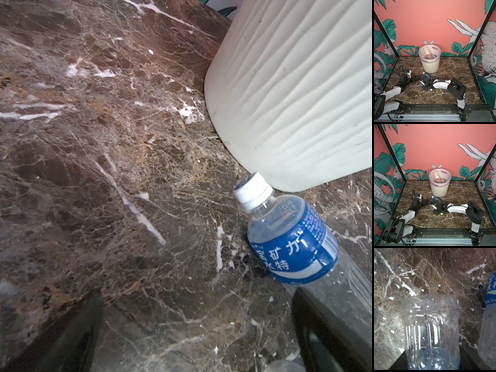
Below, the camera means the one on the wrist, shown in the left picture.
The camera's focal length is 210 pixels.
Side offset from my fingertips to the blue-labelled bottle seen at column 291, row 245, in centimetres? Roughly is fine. 8 centimetres right.
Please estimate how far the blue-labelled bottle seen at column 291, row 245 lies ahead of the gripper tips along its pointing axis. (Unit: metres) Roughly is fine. 0.06 metres.
